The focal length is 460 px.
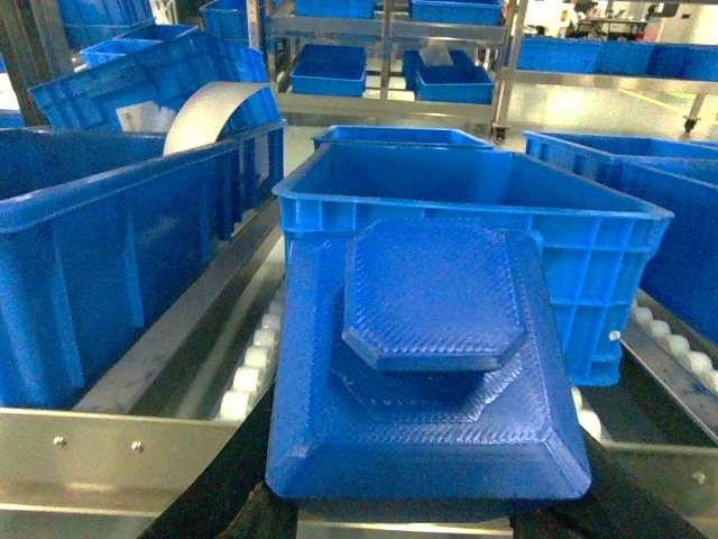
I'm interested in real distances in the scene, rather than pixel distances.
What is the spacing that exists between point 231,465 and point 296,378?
16 millimetres

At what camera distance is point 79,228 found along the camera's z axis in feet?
1.104

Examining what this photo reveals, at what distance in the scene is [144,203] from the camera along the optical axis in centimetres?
43.2

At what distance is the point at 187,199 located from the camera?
0.545 meters

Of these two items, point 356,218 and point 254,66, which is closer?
point 356,218

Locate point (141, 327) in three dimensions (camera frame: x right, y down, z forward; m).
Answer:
(-0.224, 0.046, 0.447)

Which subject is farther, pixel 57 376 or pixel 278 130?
pixel 278 130

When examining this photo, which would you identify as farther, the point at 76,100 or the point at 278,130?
the point at 278,130

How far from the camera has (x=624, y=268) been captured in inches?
14.36

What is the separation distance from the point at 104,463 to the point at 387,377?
35.7 cm

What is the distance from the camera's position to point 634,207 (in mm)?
389

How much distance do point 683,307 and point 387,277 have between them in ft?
2.007

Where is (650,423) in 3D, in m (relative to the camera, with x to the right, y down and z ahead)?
(0.246, 0.125, 0.395)

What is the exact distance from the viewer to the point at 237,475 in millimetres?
62

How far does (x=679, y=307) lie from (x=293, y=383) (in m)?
0.627

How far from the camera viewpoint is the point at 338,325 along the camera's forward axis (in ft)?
0.212

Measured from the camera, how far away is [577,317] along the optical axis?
38.1 centimetres

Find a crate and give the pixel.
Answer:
(471,213)
